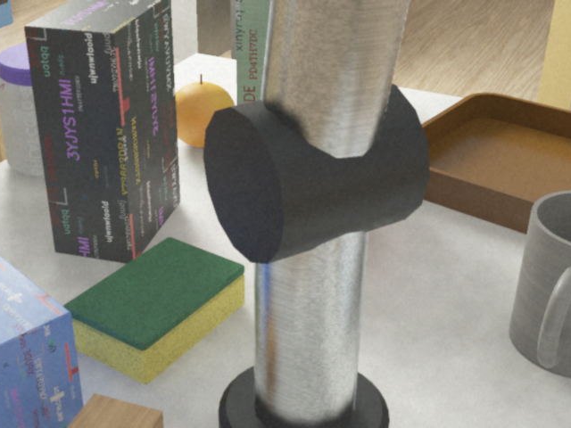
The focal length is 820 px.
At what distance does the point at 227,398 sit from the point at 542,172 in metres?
0.42

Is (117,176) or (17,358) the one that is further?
(117,176)

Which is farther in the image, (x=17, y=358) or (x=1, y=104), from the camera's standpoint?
(x=1, y=104)

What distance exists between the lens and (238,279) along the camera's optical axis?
529 millimetres

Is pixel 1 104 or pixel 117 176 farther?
pixel 1 104

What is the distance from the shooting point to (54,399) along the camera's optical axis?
0.42 m

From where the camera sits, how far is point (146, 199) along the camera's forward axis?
593 millimetres

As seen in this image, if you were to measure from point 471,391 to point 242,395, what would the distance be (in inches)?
5.62

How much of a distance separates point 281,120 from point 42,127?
28.7cm

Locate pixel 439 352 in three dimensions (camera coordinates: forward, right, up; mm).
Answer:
(507, 95, -85)

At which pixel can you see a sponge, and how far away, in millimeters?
(156, 308), 487 millimeters

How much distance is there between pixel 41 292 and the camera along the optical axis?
0.42m

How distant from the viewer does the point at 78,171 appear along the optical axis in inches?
21.92

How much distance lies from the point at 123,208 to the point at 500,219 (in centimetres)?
29.1

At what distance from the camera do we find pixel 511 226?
2.098ft

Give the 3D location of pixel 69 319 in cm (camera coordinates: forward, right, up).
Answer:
(40.7, -10.9, -5.3)

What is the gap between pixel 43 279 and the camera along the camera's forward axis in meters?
0.57

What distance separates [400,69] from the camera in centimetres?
284.3
